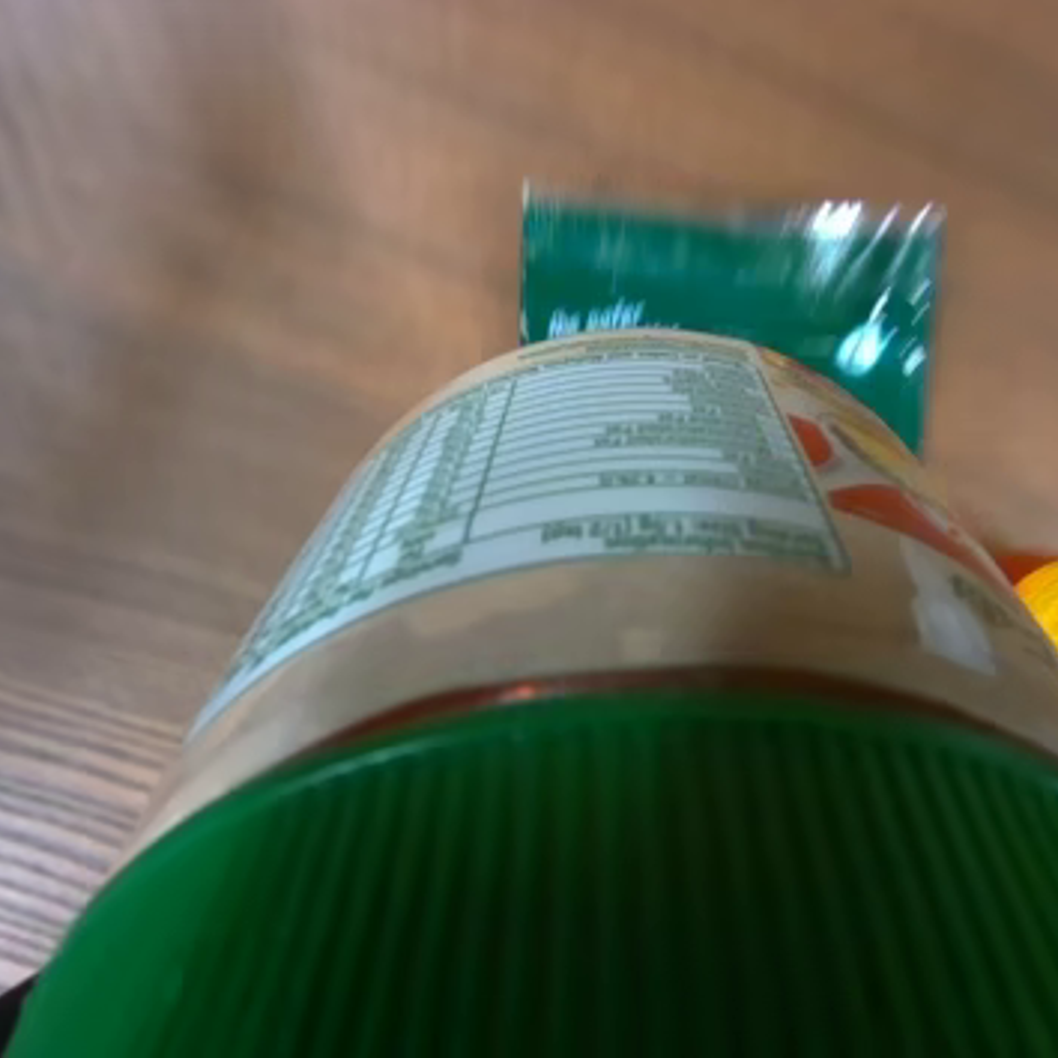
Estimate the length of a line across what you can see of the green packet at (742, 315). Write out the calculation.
Physical size ~ 14.2 cm
Endpoints: (520, 300), (932, 329)
Apparent size = sqrt((932 - 520)**2 + (329 - 300)**2) = 413 px
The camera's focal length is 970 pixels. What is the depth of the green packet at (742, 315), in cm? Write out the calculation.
Depth = focal length * physical size / apparent size = 970 * 14.2 / 413 = 33.4 cm
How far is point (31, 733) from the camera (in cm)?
30.5
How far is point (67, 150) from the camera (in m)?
0.294
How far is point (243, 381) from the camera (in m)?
0.309
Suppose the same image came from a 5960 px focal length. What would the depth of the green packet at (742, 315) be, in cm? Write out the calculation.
Depth = focal length * physical size / apparent size = 5960 * 14.2 / 413 = 204.9 cm
